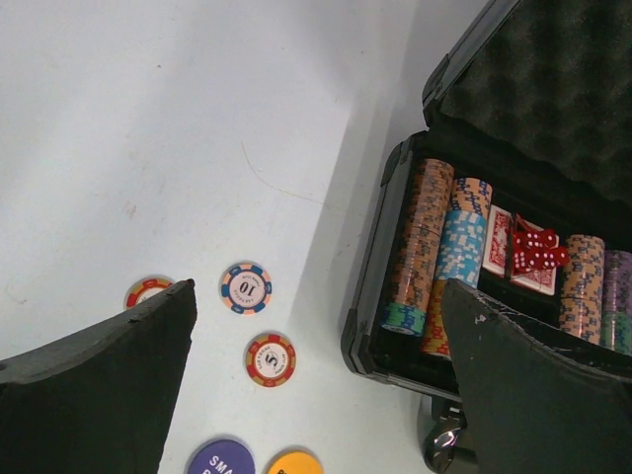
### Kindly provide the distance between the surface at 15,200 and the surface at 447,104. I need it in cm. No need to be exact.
34 cm

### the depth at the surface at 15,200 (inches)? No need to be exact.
12 in

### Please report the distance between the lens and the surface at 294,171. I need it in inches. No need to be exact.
15 in

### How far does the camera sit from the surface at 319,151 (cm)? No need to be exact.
39 cm

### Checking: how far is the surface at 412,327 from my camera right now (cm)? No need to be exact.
33 cm

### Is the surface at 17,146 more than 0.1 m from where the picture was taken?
yes

